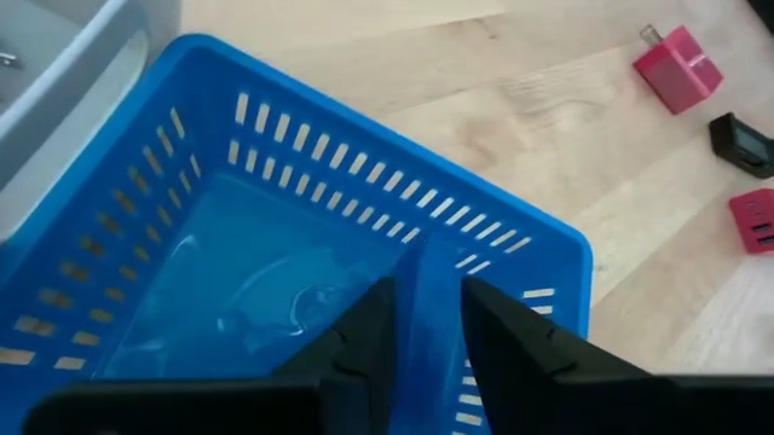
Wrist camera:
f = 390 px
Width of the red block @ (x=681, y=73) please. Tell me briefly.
The physical width of the red block @ (x=681, y=73) comes out to 1.8 inches.
